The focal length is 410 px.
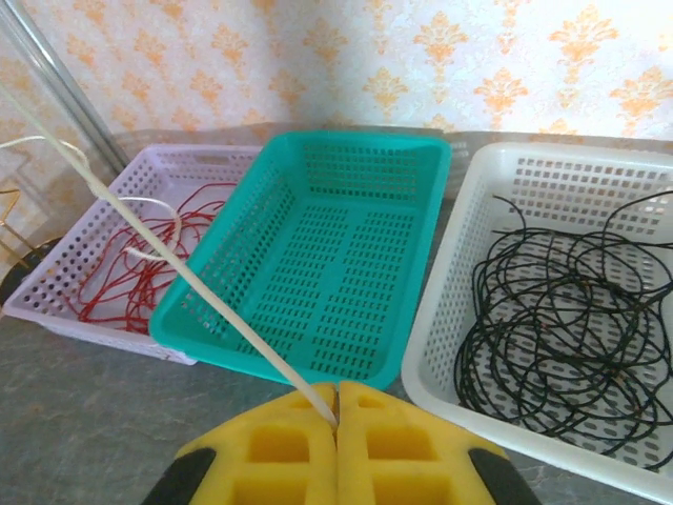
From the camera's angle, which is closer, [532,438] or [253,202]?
[532,438]

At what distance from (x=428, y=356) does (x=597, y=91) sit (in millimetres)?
346

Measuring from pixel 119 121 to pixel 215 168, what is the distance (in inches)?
9.49

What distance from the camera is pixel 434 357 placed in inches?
15.03

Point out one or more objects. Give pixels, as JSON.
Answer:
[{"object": "white cable", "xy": [189, 276]}]

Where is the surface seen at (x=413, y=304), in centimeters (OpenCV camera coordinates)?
(6.7, 5.1, 37.8)

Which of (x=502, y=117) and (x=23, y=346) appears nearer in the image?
(x=502, y=117)

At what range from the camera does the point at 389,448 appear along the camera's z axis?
0.071 m

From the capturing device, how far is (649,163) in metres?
0.446

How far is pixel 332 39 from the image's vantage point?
0.503 metres

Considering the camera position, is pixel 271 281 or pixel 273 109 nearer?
pixel 271 281

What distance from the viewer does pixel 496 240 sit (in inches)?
20.67

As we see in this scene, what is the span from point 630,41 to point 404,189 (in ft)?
0.969

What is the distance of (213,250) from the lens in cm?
48.9

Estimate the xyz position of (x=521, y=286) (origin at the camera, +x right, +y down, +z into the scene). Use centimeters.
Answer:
(21.1, 4.4, 47.9)

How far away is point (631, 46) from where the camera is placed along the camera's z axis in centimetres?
40.4

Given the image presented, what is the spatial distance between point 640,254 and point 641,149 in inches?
4.82

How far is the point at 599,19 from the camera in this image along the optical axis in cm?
39.6
